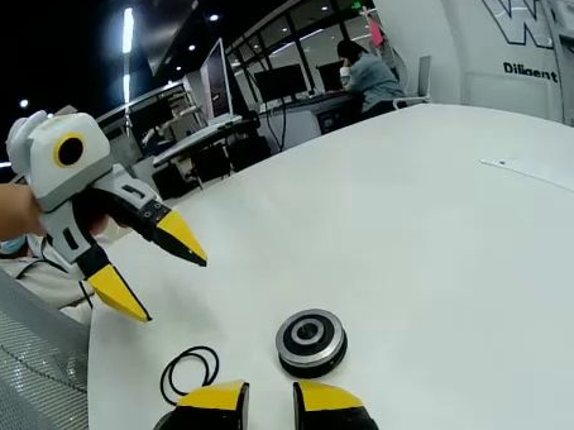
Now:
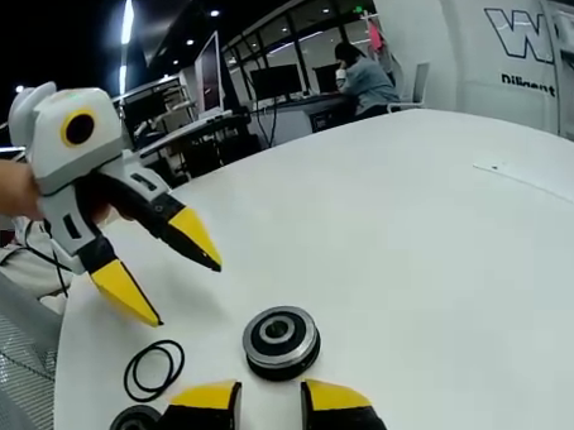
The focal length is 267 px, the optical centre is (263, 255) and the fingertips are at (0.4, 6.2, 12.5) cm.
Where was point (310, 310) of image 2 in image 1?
[335, 312]
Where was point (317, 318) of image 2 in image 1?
[342, 319]
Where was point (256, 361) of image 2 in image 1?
[288, 361]
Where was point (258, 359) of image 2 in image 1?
[291, 359]
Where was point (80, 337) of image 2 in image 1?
[110, 344]
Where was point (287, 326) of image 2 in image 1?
[317, 328]
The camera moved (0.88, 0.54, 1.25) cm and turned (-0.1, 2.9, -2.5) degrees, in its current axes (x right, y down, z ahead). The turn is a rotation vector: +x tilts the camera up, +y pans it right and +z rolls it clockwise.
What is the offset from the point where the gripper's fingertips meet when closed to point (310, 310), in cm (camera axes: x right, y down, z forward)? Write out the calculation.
Same point in image 1: (335, 312)
Lens distortion: small
With the camera's turn undone = (335, 312) rotated by (0.1, -2.9, 2.5) degrees = (318, 314)
Parallax in x = 318 - 310 = 8 px, too small to triangulate
Depth by eye ≈ 17.4 cm
Right of the camera = (x - centre x) · depth / focal length = (310 - 263) · 17.4 / 267 = 3.1 cm
Down from the camera = (y - centre y) · depth / focal length = (310 - 255) · 17.4 / 267 = 3.6 cm
Offset = (right, down, depth) - fingertips = (3.1, 3.6, 17.4) - (0.4, 6.2, 12.5) = (2.7, -2.6, 4.9) cm
Between the fingers? no
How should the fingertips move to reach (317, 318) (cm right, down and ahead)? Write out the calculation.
Same point in image 1: (342, 319)
Lens distortion: small
With the camera's turn undone = (342, 319) rotated by (0.1, -2.9, 2.5) degrees = (325, 321)
Parallax in x = 325 - 317 = 8 px, too small to triangulate
Depth by eye ≈ 16.6 cm
Right of the camera ≈ 3.5 cm
Down from the camera ≈ 4.0 cm
Offset = (right, down, depth) - fingertips = (3.5, 4.0, 16.6) - (0.4, 6.2, 12.5) = (3.1, -2.2, 4.1) cm
Between the fingers? no
